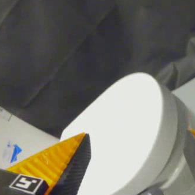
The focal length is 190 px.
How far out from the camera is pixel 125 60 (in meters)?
1.032

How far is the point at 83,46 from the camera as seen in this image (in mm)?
949

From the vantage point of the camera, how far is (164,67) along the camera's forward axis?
1.033 metres

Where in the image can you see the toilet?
(169,174)

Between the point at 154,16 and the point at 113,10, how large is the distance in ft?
0.707

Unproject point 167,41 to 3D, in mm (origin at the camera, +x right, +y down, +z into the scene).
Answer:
(373, -344, 932)

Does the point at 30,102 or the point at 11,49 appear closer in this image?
the point at 11,49

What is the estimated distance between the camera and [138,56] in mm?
1027

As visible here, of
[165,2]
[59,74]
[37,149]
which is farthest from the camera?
[59,74]

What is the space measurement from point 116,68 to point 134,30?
0.268m

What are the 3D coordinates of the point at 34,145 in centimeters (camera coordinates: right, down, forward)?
(-22.2, 19.5, 60.9)

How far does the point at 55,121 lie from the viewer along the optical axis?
126.0 cm

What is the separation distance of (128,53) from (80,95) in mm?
403

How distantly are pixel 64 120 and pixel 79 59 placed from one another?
0.505 meters

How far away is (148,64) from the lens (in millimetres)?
1051

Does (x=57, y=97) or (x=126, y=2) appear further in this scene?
(x=57, y=97)

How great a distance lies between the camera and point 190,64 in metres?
0.932

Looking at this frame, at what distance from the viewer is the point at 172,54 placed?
97.3cm
